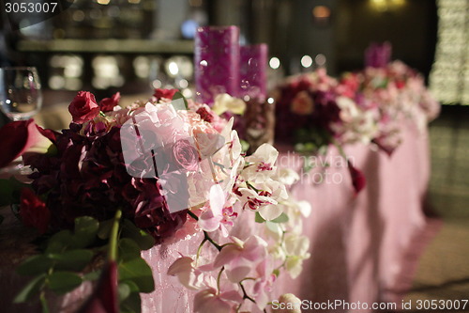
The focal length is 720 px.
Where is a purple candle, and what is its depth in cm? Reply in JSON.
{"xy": [217, 62], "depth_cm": 145.0}
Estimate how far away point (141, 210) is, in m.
0.942
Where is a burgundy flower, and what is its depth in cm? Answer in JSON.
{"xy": [34, 211], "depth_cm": 93.7}
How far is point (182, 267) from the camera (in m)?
0.953
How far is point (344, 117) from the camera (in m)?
1.755
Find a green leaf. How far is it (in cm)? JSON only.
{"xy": [71, 259], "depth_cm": 89.4}
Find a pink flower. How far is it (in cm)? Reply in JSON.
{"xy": [241, 257], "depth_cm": 93.5}
